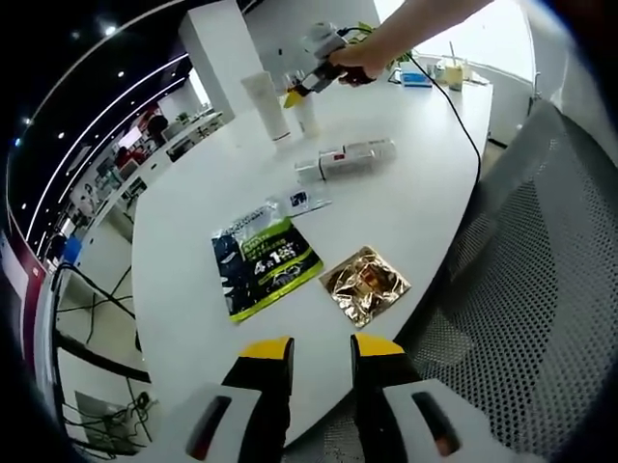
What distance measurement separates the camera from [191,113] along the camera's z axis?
368.9 cm

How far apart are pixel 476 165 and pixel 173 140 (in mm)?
3186

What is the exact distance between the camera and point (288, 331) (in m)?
0.175

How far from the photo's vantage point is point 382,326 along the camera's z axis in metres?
0.156

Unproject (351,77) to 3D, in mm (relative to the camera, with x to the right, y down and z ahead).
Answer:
(63, -321, 292)

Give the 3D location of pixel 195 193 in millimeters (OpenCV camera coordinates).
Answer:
(-303, -125, 423)

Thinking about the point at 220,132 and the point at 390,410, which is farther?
the point at 220,132

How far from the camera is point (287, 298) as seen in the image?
196 millimetres

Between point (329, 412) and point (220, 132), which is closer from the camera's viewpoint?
point (329, 412)

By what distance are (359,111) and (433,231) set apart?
458 mm

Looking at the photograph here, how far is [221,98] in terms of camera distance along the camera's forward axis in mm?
1996

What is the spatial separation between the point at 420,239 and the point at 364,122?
363 millimetres

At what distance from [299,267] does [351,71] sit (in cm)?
36.4

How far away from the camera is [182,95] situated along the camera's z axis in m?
3.247

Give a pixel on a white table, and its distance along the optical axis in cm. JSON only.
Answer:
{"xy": [183, 289], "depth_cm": 24.1}

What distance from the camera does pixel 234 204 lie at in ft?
1.079

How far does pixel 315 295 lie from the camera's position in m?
0.191

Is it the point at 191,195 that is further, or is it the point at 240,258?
the point at 191,195
